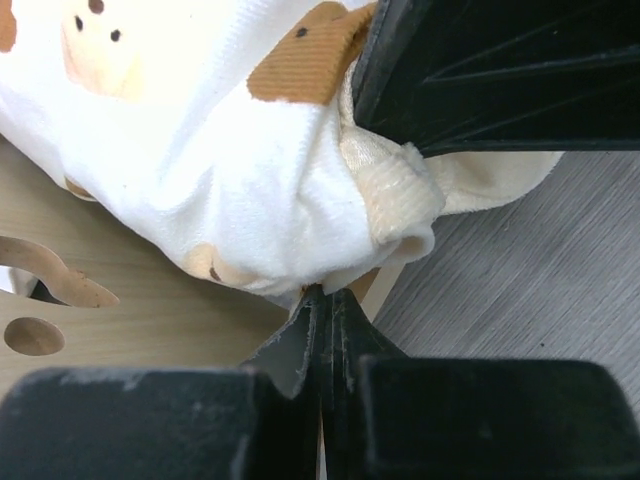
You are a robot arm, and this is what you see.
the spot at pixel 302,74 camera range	10 cm.
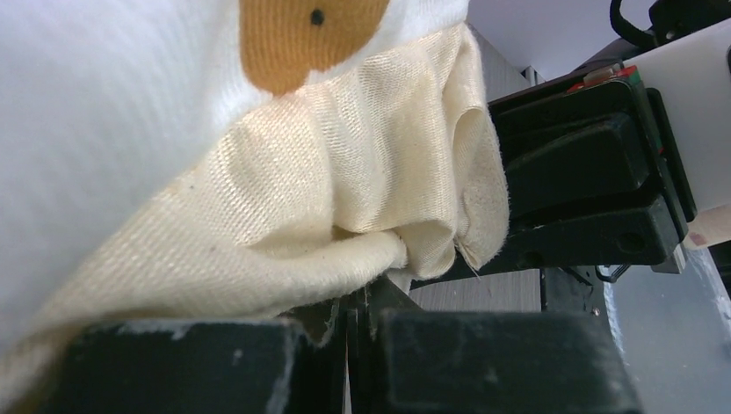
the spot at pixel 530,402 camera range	3 cm.
